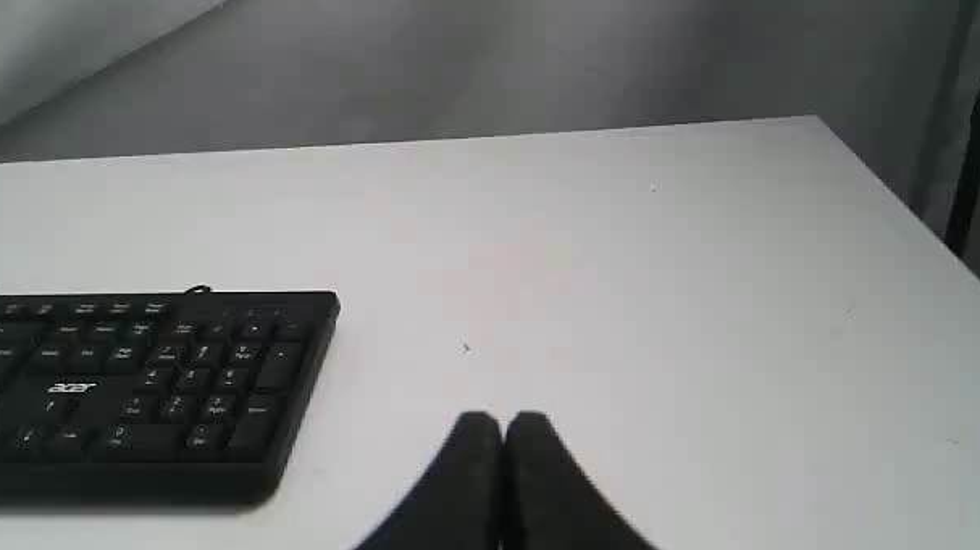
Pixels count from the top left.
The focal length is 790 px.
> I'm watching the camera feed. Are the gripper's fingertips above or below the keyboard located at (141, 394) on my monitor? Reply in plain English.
The gripper's fingertips appear below the keyboard located at (141, 394) in the picture.
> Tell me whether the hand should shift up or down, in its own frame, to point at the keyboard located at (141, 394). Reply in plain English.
Move the gripper down.
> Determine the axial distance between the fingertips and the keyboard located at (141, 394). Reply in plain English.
Approx. 23.3 cm.
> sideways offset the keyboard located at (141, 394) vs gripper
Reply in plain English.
Close to 16.2 cm to the left.
